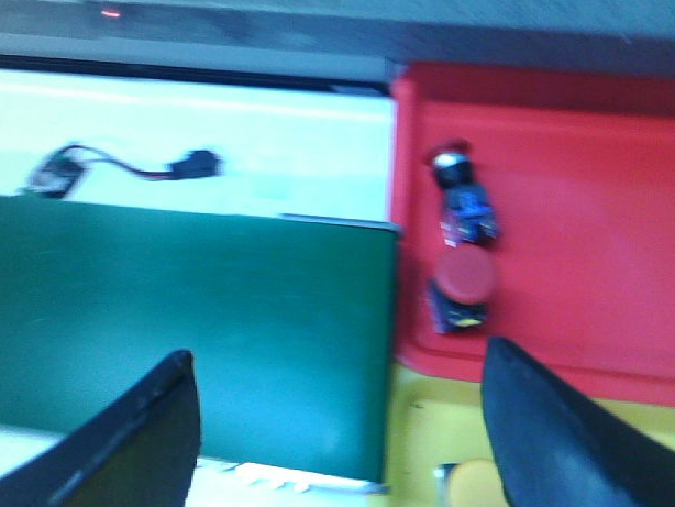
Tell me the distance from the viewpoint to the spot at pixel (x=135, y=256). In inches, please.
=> 13.6
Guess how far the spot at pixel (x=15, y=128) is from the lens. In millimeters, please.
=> 479
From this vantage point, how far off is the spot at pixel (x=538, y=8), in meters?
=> 0.378
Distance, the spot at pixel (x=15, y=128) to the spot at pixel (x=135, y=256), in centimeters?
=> 23.4
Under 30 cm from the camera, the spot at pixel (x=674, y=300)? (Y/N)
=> N
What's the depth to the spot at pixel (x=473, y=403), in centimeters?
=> 36.5
